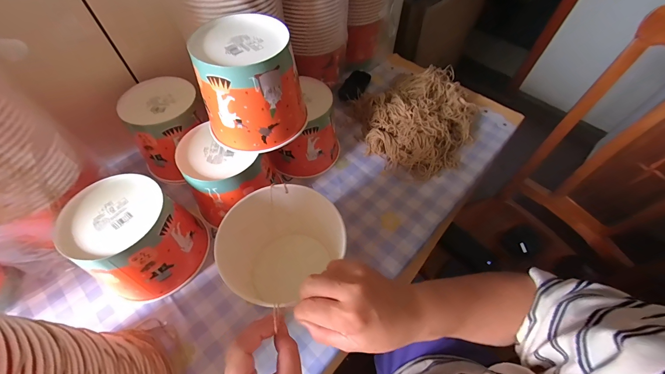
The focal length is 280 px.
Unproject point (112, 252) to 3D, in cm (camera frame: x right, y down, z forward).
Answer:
(-27.5, 8.2, 34.9)

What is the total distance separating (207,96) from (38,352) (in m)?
0.31

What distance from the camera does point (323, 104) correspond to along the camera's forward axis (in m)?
0.51

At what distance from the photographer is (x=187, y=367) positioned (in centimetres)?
39.1

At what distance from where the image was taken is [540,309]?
297 mm

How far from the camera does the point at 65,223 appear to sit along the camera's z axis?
370 mm

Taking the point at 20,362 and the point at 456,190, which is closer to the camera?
the point at 20,362

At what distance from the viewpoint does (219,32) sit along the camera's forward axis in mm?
391

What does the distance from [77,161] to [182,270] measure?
0.21 meters

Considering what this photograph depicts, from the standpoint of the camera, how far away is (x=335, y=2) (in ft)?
1.70

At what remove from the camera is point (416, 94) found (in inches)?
25.24

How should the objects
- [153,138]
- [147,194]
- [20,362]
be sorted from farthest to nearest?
[153,138] > [147,194] > [20,362]

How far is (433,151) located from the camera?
55.3cm

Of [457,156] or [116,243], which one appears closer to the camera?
[116,243]

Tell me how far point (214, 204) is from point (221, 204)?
0.01 metres

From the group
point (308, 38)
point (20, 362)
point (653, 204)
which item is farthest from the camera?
point (653, 204)

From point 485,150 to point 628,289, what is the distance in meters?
1.22

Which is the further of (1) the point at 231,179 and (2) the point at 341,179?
(2) the point at 341,179

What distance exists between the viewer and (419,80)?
0.65m

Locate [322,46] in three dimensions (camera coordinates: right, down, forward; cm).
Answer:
(-2.0, -28.2, 56.4)

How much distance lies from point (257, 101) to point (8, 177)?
0.30 metres

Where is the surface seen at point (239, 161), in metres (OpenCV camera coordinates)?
(-0.143, -0.040, 0.433)

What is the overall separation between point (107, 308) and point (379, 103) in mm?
610
